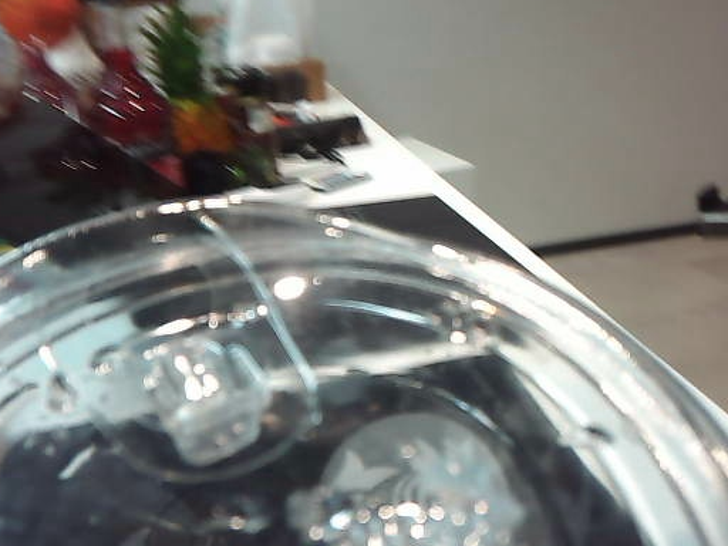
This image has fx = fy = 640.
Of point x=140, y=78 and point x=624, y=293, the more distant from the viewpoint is point x=624, y=293.
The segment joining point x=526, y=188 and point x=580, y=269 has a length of 35 cm.
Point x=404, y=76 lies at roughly 191 cm from the camera.
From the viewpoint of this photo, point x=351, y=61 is 186 cm away.
